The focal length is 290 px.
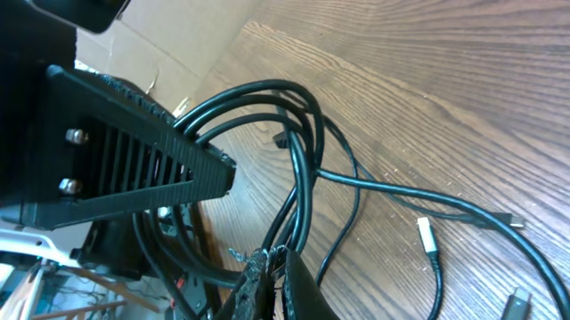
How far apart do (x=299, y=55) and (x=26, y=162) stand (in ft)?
1.621

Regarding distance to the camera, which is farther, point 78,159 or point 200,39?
point 200,39

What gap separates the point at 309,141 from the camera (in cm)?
14.1

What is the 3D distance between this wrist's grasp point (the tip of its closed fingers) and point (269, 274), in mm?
21

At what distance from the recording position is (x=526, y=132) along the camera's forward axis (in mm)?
231

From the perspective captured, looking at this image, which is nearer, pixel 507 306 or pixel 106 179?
pixel 106 179

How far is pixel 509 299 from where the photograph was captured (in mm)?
195

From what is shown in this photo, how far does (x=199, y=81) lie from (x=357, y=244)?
2.478 feet

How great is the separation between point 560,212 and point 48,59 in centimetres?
31.1

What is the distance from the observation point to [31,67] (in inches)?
4.09

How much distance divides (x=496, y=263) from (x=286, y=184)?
0.836 ft

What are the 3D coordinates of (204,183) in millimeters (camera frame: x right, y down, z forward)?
(-34, 11, 126)

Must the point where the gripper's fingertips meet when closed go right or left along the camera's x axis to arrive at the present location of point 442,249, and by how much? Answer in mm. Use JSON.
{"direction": "right", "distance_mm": 132}

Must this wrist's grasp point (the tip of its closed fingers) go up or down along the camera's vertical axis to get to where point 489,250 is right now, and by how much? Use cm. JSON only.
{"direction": "down", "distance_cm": 3.4}

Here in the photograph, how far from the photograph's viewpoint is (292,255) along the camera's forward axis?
8.6cm

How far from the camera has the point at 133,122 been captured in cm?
11.6

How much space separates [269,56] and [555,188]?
0.546m

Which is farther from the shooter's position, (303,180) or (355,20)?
(355,20)

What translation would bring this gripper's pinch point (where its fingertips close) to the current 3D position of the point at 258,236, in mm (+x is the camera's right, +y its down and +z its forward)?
(-33, 74, 309)

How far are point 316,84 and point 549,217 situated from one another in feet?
1.105

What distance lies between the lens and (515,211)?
21.4 cm

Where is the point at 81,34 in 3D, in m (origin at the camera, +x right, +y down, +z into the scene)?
(-0.509, -0.315, 0.724)

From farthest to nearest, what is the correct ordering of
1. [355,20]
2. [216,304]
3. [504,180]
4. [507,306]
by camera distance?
[355,20]
[216,304]
[504,180]
[507,306]

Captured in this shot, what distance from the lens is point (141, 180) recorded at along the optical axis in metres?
0.124

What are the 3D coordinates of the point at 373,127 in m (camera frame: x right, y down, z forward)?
(0.108, -0.037, 0.343)

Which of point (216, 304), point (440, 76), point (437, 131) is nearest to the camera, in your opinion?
point (437, 131)

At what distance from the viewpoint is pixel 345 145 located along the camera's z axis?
360 millimetres
